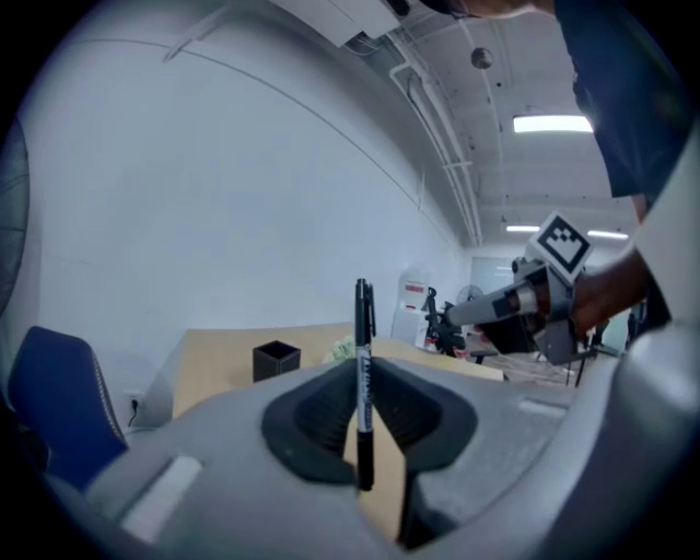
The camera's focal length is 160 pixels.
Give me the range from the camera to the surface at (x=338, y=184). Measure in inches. 41.8 in
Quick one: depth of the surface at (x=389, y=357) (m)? 0.702 m
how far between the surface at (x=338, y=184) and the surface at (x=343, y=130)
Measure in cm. 48.7 cm
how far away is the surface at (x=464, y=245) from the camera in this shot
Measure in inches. 187.9 in
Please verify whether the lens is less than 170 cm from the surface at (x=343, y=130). yes
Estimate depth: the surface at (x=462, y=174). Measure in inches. 77.5 in
